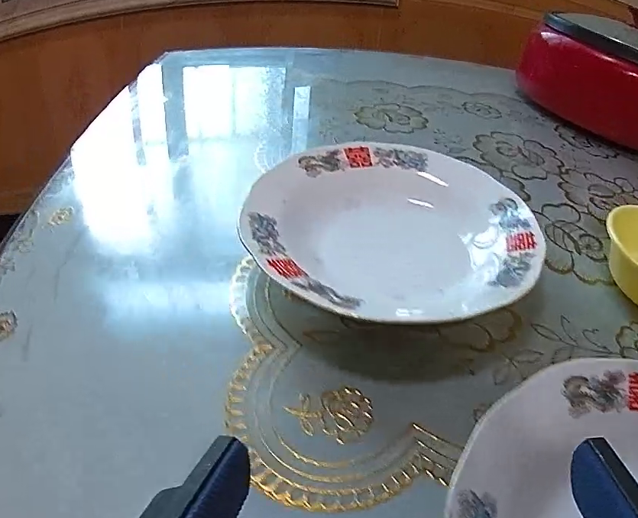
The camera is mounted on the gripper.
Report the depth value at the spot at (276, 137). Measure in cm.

47.9cm

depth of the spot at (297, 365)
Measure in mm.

258mm

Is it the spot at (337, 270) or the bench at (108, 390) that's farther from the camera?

The spot at (337, 270)

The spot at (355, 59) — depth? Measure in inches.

28.5in

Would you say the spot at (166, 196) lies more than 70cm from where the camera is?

No

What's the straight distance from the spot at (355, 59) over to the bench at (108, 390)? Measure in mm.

650mm

